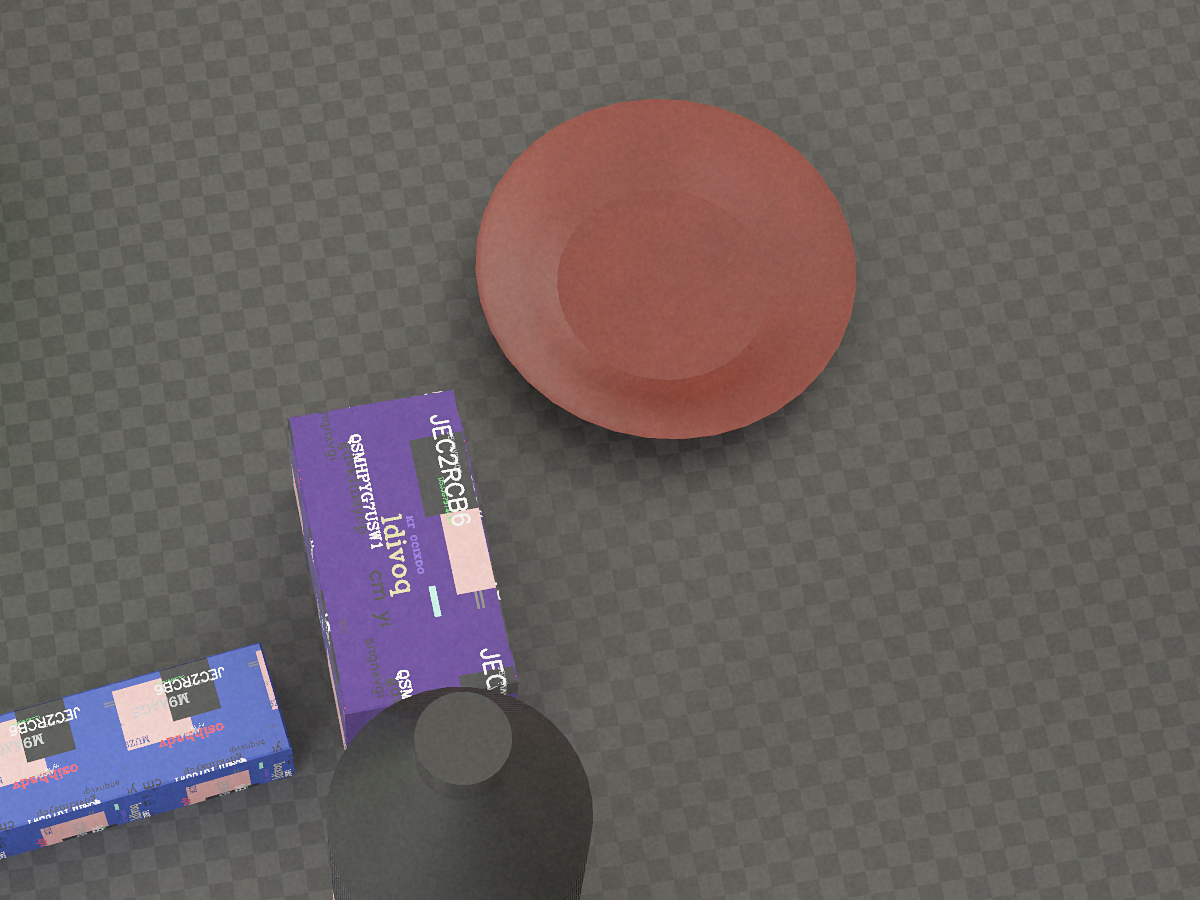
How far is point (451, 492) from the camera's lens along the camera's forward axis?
3.978ft

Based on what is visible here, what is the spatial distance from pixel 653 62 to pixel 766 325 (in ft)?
0.473

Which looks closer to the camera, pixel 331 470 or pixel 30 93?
pixel 331 470

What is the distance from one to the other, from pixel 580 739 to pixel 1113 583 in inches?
9.46

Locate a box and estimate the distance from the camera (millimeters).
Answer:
(398, 554), 1200 millimeters

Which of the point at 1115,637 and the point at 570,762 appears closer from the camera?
the point at 570,762

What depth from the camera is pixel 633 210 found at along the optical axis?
134.5 cm

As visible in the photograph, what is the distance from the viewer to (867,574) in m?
1.285

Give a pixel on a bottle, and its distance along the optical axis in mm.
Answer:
(459,803), 931 mm

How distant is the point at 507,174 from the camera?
4.358ft

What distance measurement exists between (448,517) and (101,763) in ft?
0.554

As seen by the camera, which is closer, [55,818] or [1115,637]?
[55,818]

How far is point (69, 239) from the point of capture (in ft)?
4.359

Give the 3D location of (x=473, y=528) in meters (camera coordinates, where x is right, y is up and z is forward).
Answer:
(-0.051, -0.031, 1.207)

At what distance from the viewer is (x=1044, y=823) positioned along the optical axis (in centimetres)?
124.5

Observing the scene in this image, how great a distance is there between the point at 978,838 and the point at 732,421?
0.670 ft

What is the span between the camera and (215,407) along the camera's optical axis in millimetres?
1300

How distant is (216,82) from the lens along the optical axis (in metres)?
1.365

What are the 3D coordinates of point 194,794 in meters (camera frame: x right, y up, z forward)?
(-0.164, -0.139, 1.217)
